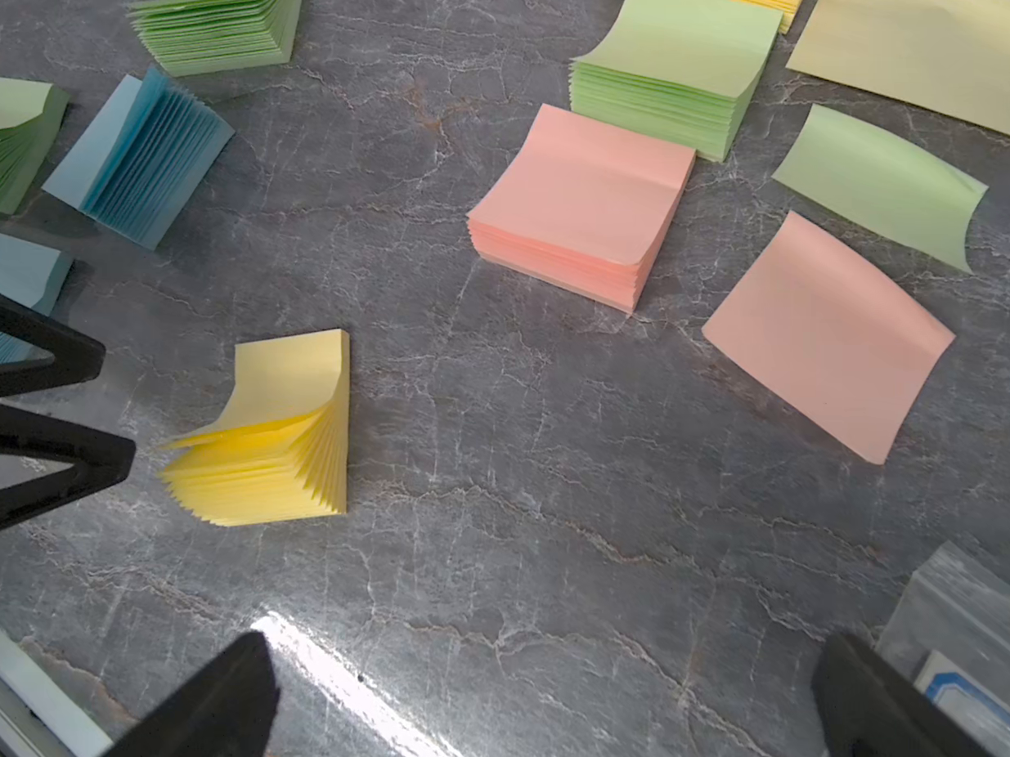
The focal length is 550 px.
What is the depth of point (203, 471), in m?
0.210
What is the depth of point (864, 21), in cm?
26.4
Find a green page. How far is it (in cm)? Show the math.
Position in the image: (864, 172)
Opposite edges: (869, 229), (911, 144)
Apparent size = √((911 - 869)² + (229 - 144)²) = 95 px
Physical size ≈ 3.9 cm
Distance = focal length × physical size / apparent size = 550 × 3.9 / 95 = 22.6 cm
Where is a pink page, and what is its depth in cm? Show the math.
Position in the image: (825, 332)
Opposite edges: (787, 403), (883, 274)
Apparent size = √((883 - 787)² + (403 - 274)²) = 161 px
Physical size ≈ 6.3 cm
Distance = focal length × physical size / apparent size = 550 × 6.3 / 161 = 21.5 cm
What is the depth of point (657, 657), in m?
0.201
